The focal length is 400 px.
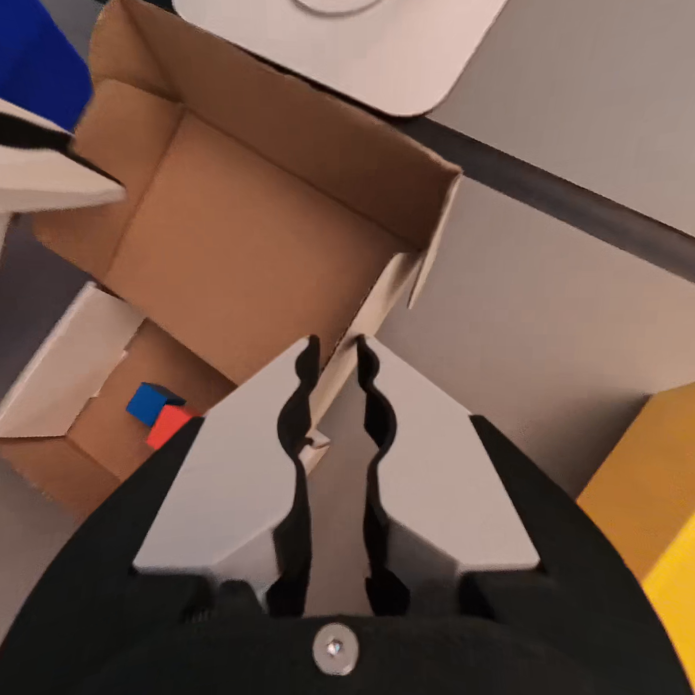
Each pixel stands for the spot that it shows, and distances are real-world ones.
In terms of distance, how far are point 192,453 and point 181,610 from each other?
3.3 centimetres

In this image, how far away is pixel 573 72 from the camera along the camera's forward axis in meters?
0.26

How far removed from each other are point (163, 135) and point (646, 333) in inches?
10.86

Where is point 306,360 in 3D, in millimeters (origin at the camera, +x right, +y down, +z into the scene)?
(-13, 5, 125)

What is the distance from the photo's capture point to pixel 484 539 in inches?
2.58

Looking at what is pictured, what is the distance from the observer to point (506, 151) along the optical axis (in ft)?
0.84

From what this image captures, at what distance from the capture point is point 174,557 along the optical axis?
0.06 m

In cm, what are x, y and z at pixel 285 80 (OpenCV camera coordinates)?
(-2.2, -9.1, 14.3)

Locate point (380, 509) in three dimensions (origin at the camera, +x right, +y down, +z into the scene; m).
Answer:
(0.006, 0.031, 0.072)

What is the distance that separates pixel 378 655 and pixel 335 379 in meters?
0.12

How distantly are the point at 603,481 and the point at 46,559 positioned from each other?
33.7cm

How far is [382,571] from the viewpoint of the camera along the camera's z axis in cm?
21.6

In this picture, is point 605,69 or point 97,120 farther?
point 605,69

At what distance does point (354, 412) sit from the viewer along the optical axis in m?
0.24

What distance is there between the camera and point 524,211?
0.25 meters

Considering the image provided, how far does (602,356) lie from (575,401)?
29mm

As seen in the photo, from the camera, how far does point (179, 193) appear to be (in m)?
0.20

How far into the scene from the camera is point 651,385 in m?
0.22

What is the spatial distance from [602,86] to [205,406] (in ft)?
1.03
